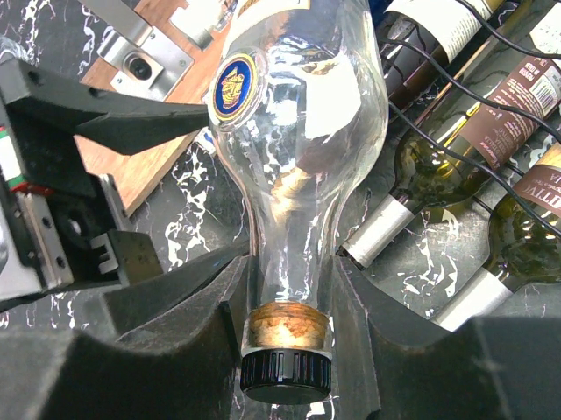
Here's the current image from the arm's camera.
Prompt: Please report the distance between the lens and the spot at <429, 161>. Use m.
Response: 0.288 meters

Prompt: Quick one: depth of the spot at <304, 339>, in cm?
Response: 11.7 centimeters

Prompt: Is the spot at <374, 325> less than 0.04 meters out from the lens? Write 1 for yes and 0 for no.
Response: 0

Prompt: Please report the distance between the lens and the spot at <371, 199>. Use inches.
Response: 14.7 inches

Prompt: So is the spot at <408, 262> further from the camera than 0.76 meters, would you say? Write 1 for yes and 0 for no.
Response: 0

